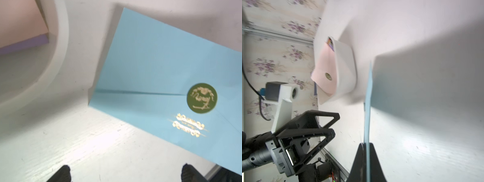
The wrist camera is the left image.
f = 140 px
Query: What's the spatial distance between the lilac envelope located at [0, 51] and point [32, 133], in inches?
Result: ~2.8in
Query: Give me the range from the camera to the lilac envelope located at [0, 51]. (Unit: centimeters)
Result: That's 11.9cm.
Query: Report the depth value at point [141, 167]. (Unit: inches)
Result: The depth is 7.7in.
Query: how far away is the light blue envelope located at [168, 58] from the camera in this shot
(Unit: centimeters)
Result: It's 14.6cm away.
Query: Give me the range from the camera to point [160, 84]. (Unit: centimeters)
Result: Roughly 14.9cm.
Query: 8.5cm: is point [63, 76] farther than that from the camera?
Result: Yes
